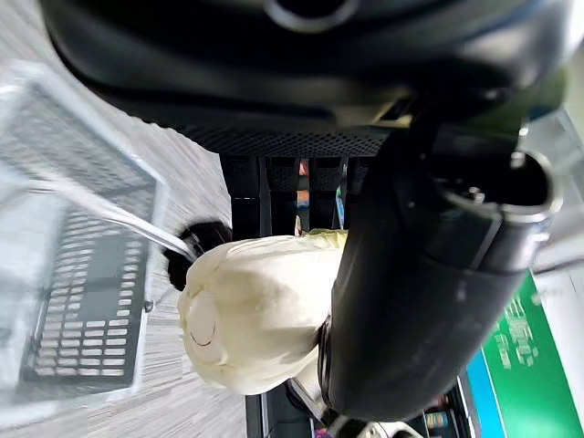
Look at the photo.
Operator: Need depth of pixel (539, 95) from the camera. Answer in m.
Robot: roughly 0.053 m
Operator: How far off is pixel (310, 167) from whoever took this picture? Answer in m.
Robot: roughly 0.121 m
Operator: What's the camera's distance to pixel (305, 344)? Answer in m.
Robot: roughly 0.099 m
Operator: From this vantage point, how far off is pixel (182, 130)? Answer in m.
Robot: roughly 0.071 m
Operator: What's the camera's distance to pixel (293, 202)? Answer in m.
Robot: roughly 0.143 m
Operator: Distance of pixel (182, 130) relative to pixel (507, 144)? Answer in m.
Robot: roughly 0.073 m
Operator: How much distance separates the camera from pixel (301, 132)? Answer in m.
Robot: roughly 0.070 m
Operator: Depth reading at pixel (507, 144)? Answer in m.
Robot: roughly 0.052 m
